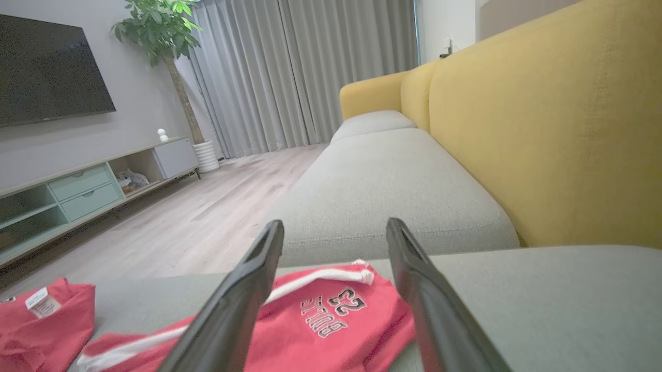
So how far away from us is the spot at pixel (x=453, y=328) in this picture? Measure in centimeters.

~6.3 centimeters.

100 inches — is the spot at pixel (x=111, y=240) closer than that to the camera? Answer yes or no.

Yes.

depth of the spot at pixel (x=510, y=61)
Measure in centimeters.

~53.1 centimeters.

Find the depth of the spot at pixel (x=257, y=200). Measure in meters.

~1.857 meters.

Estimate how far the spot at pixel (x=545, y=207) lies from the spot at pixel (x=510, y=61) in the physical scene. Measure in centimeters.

~32.4 centimeters.

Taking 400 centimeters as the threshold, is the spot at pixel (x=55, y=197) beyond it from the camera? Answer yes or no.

No.

